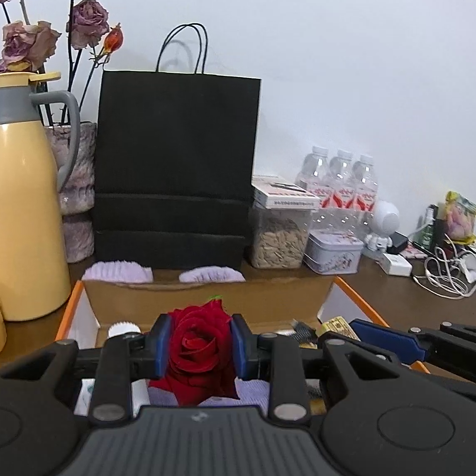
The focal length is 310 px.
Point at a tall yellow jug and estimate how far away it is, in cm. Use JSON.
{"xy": [12, 182], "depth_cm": 29.6}
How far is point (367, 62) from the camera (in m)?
0.512
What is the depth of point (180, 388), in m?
0.138
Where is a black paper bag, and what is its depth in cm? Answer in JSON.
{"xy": [175, 137], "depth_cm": 45.3}
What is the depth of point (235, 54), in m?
0.497
